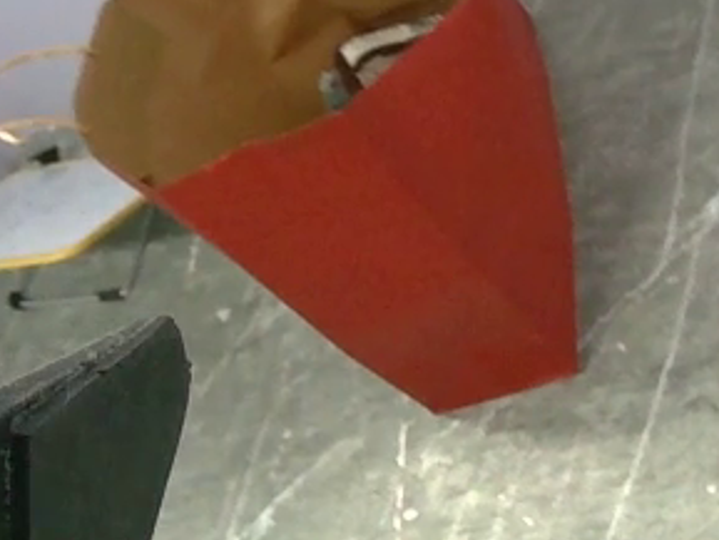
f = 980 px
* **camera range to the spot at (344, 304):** 0.56 m
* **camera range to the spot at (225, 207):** 0.51 m
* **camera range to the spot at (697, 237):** 0.61 m
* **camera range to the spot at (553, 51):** 0.74 m
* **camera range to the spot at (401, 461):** 0.68 m
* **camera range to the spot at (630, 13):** 0.72 m
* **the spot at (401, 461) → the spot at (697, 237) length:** 0.25 m
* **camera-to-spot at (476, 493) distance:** 0.63 m
